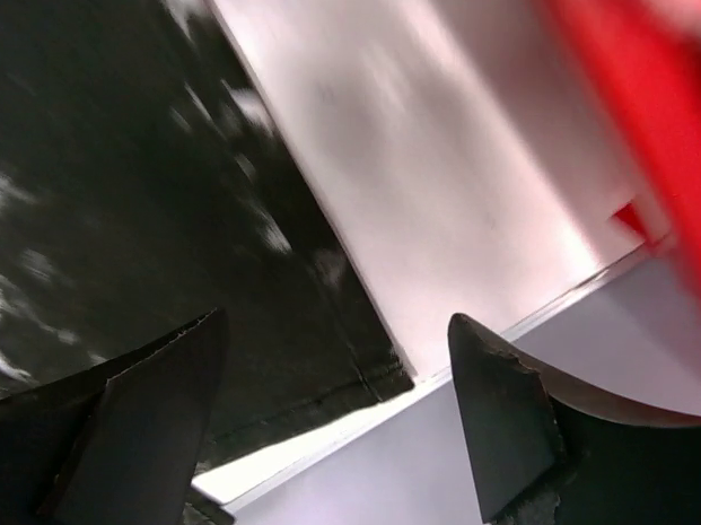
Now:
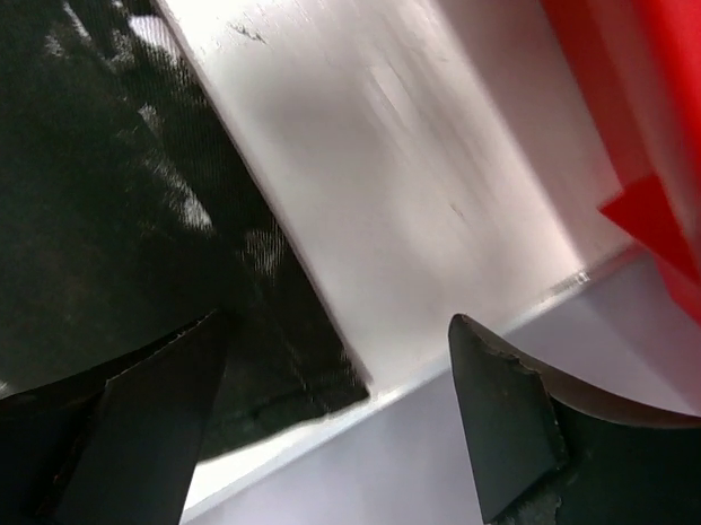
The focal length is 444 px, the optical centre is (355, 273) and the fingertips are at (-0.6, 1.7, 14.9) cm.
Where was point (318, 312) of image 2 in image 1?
[371, 315]
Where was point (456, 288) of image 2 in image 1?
[490, 287]
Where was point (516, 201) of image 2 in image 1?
[539, 210]
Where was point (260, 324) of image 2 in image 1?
[325, 326]
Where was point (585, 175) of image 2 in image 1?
[598, 183]
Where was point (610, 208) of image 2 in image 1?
[622, 211]
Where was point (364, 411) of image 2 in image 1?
[410, 399]
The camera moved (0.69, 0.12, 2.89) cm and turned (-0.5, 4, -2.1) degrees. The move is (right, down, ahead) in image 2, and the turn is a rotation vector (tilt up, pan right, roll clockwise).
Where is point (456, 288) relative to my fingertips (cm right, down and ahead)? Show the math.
Same point in image 1: (490, 287)
Lens distortion: small
Without the rotation = (490, 287) rotated by (0.5, -4, 2.1) degrees = (456, 287)
Disparity in y = 287 - 288 = -1 px, too small to triangulate
Depth ≈ 15.2 cm
Right of the camera = (x - centre x) · depth / focal length = (456 - 355) · 15.2 / 444 = 3.5 cm
Down from the camera = (y - centre y) · depth / focal length = (288 - 273) · 15.2 / 444 = 0.5 cm
From the fingertips = (right, down, depth) - fingertips = (3.5, 0.5, 15.2) - (-0.6, 1.7, 14.9) = (4.1, -1.2, 0.3) cm
Is that point where the fingertips would close? maybe
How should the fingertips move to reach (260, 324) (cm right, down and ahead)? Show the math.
Same point in image 1: (325, 326)
Lens distortion: small
Without the rotation = (325, 326) rotated by (0.5, -4, 2.1) degrees = (292, 321)
Disparity in x = 292 - 260 = 32 px
Pixels from centre = 292 - 355 = -63 px
Depth = (focal length · move right - pixels from centre · move ahead) / disparity = (444 · 0.69 - (-63) · 2.89) / 32 = (306.36 - (-182.07)) / 32 = 488.43 / 32 = 15.3 cm
Right of the camera = (x - centre x) · depth / focal length = (260 - 355) · 15.3 / 444 = -3.3 cm
Down from the camera = (y - centre y) · depth / focal length = (324 - 273) · 15.3 / 444 = 1.8 cm
From the fingertips = (right, down, depth) - fingertips = (-3.3, 1.8, 15.3) - (-0.6, 1.7, 14.9) = (-2.7, 0.1, 0.4) cm
Is that point where the fingertips would close? maybe
